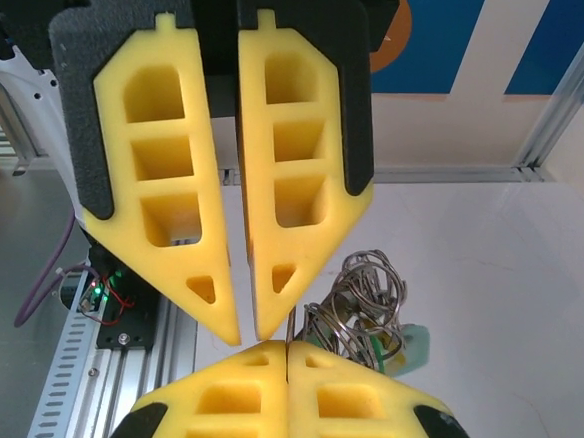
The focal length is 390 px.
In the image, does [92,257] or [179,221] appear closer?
[179,221]

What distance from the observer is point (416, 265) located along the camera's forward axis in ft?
2.02

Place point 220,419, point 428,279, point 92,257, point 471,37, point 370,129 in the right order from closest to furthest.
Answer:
point 220,419 → point 370,129 → point 92,257 → point 428,279 → point 471,37

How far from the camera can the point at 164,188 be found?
2.92 inches

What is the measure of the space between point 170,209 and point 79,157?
1.9 cm

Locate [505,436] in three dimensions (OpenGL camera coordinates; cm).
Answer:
(24.5, -25.0, -45.2)

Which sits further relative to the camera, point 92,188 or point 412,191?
point 412,191

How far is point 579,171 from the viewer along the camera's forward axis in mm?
757

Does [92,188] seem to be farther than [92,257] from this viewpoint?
No

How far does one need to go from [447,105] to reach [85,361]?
2.406ft

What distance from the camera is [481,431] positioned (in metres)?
0.45

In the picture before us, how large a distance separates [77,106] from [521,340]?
2.017 ft

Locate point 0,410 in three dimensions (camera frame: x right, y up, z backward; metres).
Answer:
(-0.327, -0.215, -0.430)

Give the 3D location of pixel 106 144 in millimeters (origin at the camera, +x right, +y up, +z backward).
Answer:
(-34, 14, -72)

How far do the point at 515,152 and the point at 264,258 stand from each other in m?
0.94

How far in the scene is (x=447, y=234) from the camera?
66.5cm

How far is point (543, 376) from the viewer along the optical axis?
19.85 inches

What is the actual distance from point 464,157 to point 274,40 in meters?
0.87

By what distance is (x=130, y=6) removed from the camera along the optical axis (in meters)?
0.07

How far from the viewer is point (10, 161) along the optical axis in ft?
2.33

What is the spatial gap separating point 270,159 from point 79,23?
4.2 centimetres

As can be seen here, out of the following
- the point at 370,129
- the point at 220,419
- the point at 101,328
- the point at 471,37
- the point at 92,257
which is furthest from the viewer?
the point at 471,37

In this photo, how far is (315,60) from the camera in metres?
0.08
